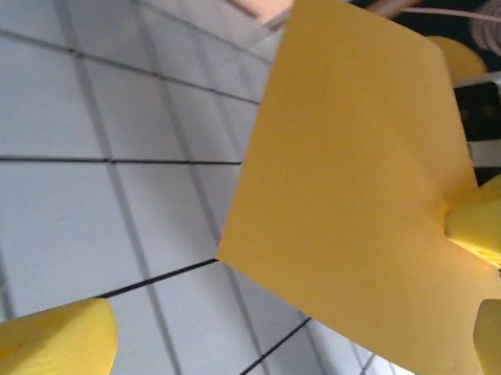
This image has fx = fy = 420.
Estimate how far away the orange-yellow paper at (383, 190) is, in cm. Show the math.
Actual span ≈ 16.5 cm
Edges: (338, 331), (432, 43)
Span in pixels = √((432 − 338)² + (331 − 43)²) = 303 px
Distance = focal length × actual span / span in pixels = 420 × 16.5 / 303 = 22.9 cm
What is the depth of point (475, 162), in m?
0.291
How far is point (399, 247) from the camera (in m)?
0.227
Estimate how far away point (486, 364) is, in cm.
9.0
